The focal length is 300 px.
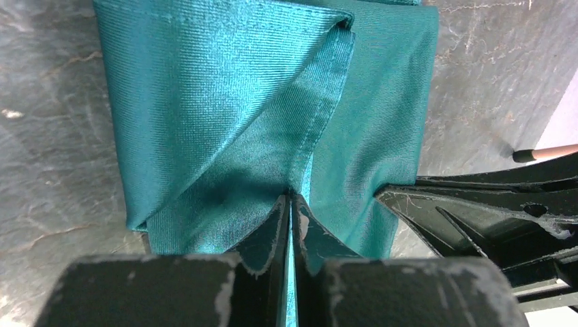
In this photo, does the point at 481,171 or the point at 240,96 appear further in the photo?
the point at 481,171

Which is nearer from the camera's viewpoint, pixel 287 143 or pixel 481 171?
pixel 287 143

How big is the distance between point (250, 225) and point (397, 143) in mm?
98

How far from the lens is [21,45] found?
0.071 m

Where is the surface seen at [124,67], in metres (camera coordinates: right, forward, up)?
(-0.045, 0.078, 0.026)

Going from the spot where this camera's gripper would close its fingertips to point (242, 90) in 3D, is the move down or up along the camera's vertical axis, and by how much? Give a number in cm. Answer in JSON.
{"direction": "up", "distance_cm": 4.3}

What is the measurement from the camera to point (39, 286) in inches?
3.79

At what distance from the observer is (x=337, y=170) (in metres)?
0.165

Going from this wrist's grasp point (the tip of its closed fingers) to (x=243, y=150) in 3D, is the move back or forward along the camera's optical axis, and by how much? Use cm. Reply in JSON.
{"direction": "back", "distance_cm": 3.1}

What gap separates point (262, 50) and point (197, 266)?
78 mm

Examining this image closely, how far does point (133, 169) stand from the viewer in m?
0.090

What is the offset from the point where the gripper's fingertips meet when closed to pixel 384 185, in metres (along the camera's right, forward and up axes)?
(0.059, 0.037, 0.005)

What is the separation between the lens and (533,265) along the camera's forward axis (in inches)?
6.24

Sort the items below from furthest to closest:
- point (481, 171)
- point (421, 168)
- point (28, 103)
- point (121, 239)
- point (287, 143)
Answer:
point (481, 171), point (421, 168), point (287, 143), point (121, 239), point (28, 103)

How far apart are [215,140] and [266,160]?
0.034 meters

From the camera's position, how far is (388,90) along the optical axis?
0.520 feet

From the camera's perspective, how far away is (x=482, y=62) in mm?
239

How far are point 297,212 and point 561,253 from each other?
141 mm

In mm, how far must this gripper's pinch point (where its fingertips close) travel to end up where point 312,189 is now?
14

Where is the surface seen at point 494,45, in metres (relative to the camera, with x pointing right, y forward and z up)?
(0.166, 0.241, 0.098)

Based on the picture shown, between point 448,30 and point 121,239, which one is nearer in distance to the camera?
point 121,239

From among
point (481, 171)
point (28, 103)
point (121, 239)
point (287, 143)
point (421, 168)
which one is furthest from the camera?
point (481, 171)

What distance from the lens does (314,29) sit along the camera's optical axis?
10.0 centimetres

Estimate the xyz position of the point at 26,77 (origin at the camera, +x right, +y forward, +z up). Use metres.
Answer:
(-0.067, 0.074, 0.022)

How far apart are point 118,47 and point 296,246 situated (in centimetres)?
7.1

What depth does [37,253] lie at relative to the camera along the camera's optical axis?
9.2 centimetres
